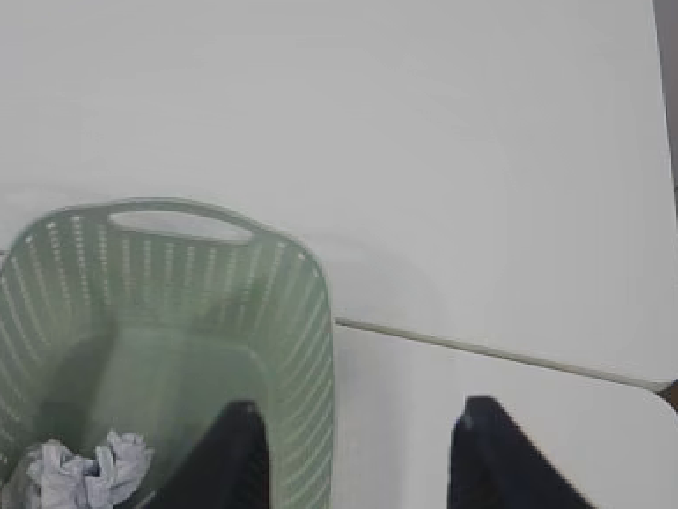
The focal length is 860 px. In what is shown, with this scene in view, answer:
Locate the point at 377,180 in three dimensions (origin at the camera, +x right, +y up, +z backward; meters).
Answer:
(0.025, 0.049, -0.565)

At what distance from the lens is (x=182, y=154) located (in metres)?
0.55

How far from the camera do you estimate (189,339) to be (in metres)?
0.48

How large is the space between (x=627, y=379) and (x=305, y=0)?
0.35 metres

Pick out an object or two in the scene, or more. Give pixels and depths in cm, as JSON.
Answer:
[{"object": "green basket", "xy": [300, 365], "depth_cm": 44.1}]

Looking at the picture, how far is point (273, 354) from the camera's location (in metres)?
0.47

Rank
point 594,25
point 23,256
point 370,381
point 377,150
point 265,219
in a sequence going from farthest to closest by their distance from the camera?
point 594,25, point 377,150, point 265,219, point 370,381, point 23,256

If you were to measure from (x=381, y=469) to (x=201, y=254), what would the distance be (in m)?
0.15

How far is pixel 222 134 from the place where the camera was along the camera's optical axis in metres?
0.56

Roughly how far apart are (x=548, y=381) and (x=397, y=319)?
0.10 m

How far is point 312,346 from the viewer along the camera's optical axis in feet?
1.39

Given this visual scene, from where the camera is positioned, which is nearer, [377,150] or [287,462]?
[287,462]

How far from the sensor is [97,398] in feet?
1.48

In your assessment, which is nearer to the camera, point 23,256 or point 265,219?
point 23,256

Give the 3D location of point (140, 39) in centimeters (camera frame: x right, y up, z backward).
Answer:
(-13.6, 14.7, -59.4)

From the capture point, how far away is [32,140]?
0.54 m

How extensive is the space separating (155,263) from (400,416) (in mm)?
158

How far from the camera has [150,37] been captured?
597 mm
